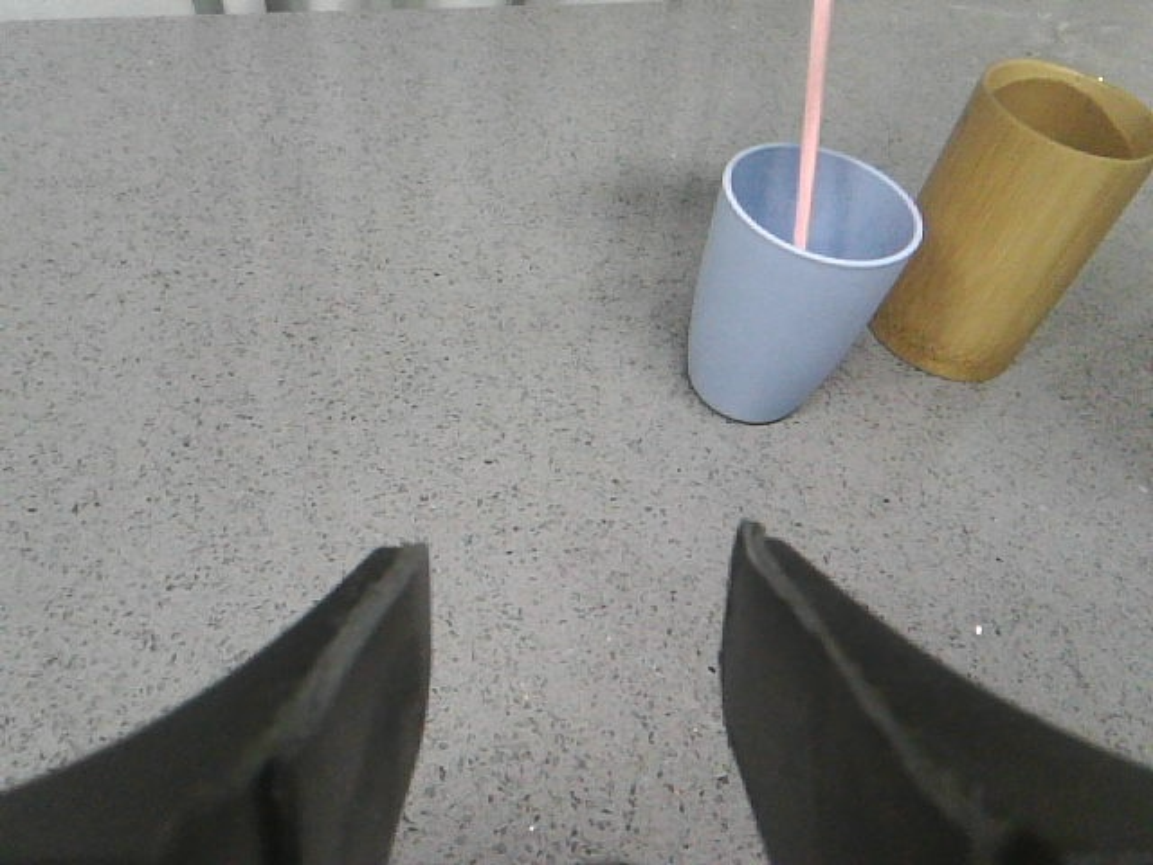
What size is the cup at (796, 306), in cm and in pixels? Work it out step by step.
True span ≈ 11.6 cm
Endpoints: (768, 420), (835, 152)
Apparent span = √((835 − 768)² + (420 − 152)²) = 276 px
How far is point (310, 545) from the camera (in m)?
0.325
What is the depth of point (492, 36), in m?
0.611
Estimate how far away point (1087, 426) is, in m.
0.435
